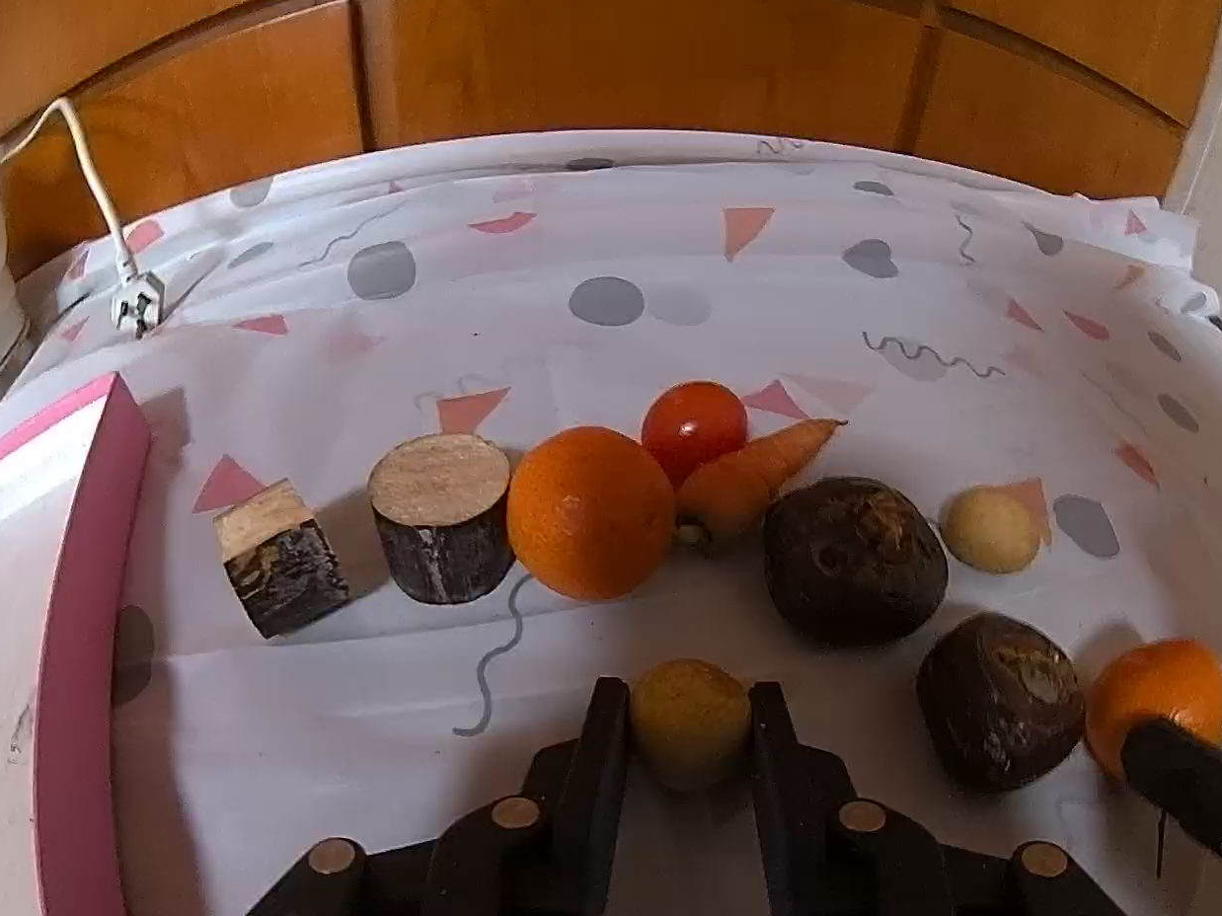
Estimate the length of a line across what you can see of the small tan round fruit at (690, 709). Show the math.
Physical span: about 2.5 cm
Endpoints: (690, 658), (690, 790)
Apparent span = 790 - 658 = 132 px
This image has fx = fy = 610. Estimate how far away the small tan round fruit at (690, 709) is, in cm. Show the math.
Distance = focal length * physical span / apparent span = 610 * 2.5 / 132 = 11.6 cm
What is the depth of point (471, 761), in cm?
11.2
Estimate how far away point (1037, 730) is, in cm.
10.7
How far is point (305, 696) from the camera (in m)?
0.114
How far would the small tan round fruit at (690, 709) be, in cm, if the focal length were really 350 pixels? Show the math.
Distance = focal length * physical span / apparent span = 350 * 2.5 / 132 = 6.6 cm
